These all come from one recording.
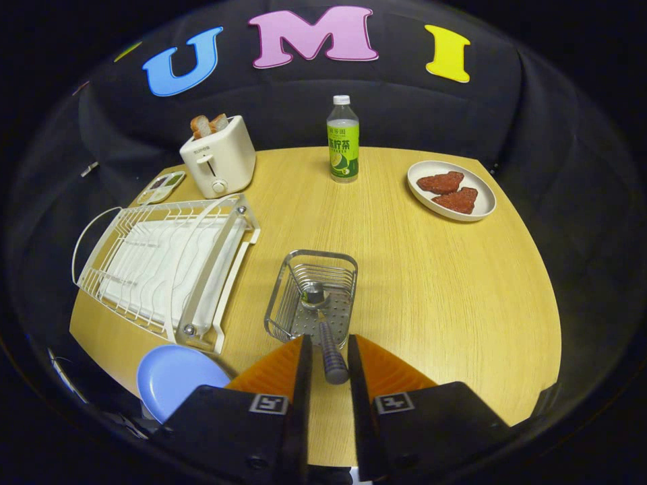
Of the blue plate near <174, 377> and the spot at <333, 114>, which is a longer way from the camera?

the spot at <333, 114>

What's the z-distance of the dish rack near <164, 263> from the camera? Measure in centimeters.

31.9 centimetres

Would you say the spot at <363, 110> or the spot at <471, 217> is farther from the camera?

the spot at <363, 110>

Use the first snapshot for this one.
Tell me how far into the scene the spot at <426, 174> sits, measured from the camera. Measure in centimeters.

41.7 centimetres

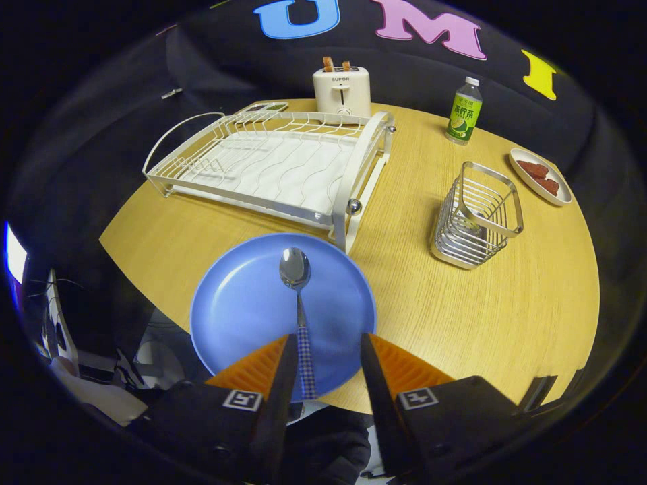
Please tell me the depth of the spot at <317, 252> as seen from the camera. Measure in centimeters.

21.2 centimetres

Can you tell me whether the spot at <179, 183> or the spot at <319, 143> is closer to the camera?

the spot at <179, 183>

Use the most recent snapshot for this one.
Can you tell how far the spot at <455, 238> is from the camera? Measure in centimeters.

18.4 centimetres

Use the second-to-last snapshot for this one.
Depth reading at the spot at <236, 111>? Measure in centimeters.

52.9 centimetres

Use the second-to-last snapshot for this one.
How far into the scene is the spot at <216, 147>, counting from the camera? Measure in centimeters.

34.0 centimetres

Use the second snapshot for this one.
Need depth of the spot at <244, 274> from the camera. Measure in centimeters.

21.9 centimetres

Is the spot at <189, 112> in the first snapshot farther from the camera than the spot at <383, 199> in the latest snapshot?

yes

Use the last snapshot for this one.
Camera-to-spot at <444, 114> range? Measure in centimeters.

51.8 centimetres

